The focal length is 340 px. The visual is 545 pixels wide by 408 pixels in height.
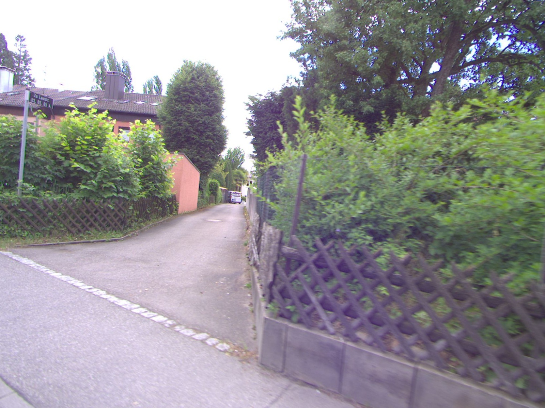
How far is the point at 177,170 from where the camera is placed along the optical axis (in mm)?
15130

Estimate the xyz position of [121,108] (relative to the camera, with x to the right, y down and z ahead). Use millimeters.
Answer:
(-11809, -7212, 27422)

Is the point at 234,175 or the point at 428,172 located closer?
the point at 428,172

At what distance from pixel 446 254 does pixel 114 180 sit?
812 cm

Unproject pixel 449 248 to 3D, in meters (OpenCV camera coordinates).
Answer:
(1.71, 0.41, 3.11)

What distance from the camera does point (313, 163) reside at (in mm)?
3885

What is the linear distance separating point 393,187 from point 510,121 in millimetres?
1833

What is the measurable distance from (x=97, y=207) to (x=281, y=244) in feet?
21.7

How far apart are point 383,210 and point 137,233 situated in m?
7.80

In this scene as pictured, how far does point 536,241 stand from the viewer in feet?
7.85

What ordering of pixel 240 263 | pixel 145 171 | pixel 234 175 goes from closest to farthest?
pixel 240 263 → pixel 145 171 → pixel 234 175

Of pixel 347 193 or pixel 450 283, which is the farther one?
pixel 347 193

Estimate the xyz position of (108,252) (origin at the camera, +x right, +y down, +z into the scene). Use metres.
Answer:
(-3.31, 0.95, 7.02)

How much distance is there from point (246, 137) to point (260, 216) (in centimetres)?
455

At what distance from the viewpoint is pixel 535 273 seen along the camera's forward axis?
219cm

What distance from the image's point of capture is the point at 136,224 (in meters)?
9.58

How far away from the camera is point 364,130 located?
4064 millimetres

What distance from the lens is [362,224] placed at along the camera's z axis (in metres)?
3.38

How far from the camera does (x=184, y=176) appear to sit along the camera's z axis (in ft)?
51.1

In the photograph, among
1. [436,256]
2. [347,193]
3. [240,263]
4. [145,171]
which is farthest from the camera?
[145,171]

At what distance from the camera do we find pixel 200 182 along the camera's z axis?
77.5 ft

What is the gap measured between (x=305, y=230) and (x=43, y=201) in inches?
254
